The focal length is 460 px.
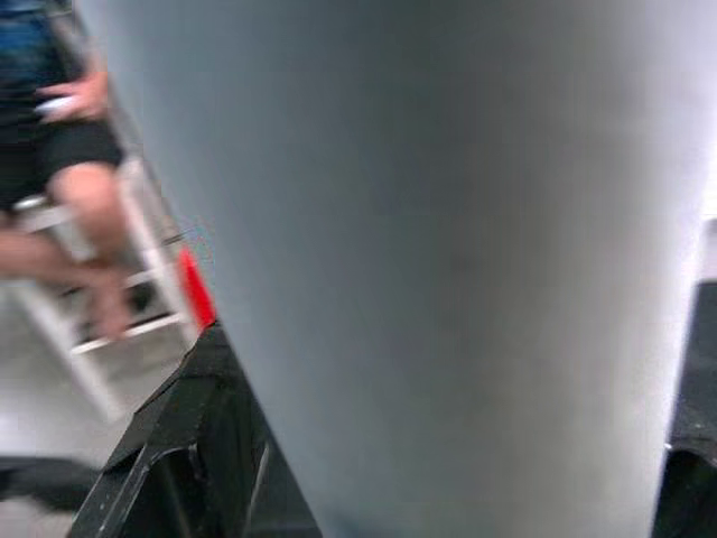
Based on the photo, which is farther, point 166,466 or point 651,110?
point 166,466

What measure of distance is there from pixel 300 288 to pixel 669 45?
1.46 inches

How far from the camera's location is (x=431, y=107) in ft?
0.115

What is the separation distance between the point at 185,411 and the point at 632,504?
0.061 meters

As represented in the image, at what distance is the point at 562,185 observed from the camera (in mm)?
38

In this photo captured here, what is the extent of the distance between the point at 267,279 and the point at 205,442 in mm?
30

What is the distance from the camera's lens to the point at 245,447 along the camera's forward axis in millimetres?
72

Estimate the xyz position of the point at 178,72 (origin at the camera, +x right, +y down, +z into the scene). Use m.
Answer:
(-0.016, -0.017, 0.039)

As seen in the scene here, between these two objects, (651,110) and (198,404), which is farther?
(198,404)

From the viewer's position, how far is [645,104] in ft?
0.119

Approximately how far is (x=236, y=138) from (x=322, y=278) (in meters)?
0.015

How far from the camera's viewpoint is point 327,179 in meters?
0.039

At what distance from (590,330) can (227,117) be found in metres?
0.040

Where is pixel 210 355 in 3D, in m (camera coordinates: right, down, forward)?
(-0.024, 0.015, 0.072)

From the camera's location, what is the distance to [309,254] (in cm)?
4.3

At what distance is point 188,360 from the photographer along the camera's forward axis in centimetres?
7.1

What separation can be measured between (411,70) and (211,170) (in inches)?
0.83

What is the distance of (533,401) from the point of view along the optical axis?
0.154 ft

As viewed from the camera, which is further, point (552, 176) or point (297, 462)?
point (297, 462)

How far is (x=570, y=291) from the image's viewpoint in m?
0.042

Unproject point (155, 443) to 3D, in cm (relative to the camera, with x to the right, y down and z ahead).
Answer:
(-2.7, 2.4, 6.0)
